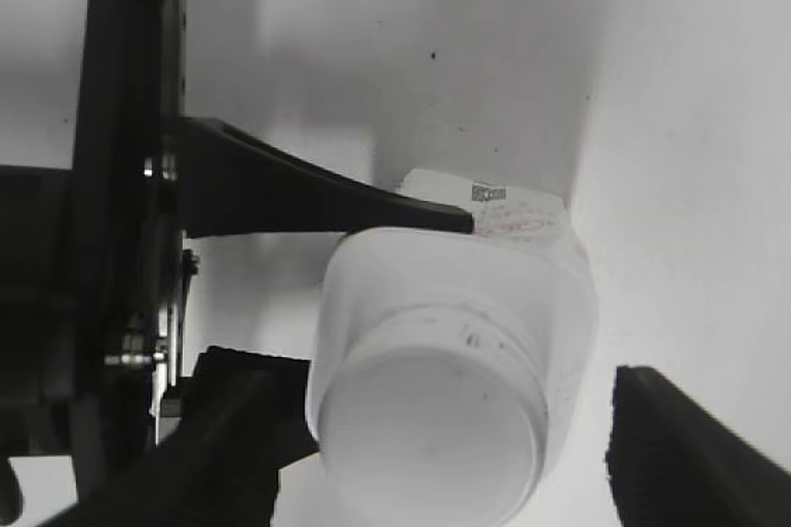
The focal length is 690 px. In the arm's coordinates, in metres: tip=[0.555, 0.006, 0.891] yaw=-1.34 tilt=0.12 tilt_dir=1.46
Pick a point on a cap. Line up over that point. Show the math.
Cap: at (429, 450)
Going straight down, the gripper lands at: (446, 421)
Gap right in the picture ≈ -0.002 m
Gap up in the picture ≈ 0.000 m
Picture right, in the arm's axes = (cos(yaw), sin(yaw)) = (cos(-1.34), sin(-1.34)) = (0.229, -0.973)
Picture up, in the arm's axes = (-sin(yaw), cos(yaw)) = (0.973, 0.229)
Move = gap right × picture right + gap up × picture up = -0.002 × (0.229, -0.973) + 0.000 × (0.973, 0.229) = (0.000, 0.002) m
Target = tip + move = (0.555, 0.006) + (0.000, 0.002) = (0.555, 0.008) m
Distance to move = √(0.000² + 0.002²) = 0.002 m
Lined up already (within 0.02 m)? 0.002 < 0.02, so yes
